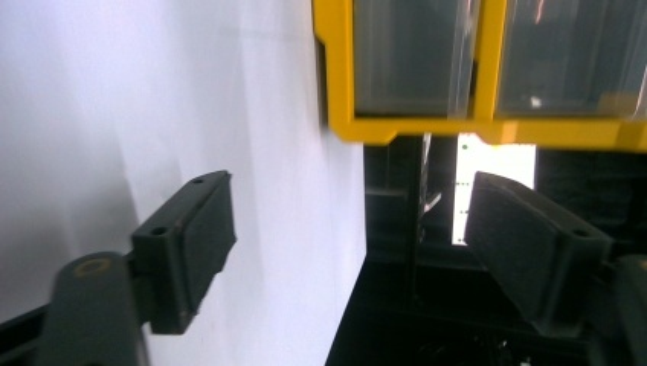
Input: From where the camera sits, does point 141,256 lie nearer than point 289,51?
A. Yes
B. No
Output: A. Yes
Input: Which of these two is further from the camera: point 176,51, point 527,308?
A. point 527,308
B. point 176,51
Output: B. point 176,51
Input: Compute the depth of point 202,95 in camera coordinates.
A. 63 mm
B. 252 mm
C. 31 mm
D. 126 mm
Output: D. 126 mm
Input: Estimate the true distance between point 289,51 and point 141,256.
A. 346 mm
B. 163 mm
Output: B. 163 mm
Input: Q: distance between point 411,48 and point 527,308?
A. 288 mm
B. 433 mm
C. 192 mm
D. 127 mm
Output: C. 192 mm
